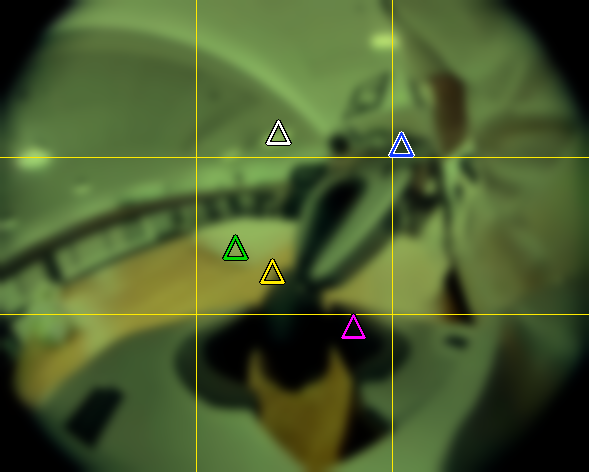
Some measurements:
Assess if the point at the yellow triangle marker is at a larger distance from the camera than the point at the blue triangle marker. Yes.
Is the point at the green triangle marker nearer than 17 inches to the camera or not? Yes.
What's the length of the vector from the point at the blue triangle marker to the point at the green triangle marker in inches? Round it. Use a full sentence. The vector from the point at the blue triangle marker to the point at the green triangle marker has a length of 14 inches.
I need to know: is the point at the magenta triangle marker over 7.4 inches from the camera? No.
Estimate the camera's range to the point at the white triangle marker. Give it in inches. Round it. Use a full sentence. By my estimate, the point at the white triangle marker is 158 inches from the camera.
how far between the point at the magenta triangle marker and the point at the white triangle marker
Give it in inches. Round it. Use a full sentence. The actual distance between the point at the magenta triangle marker and the point at the white triangle marker is close to 208 inches.
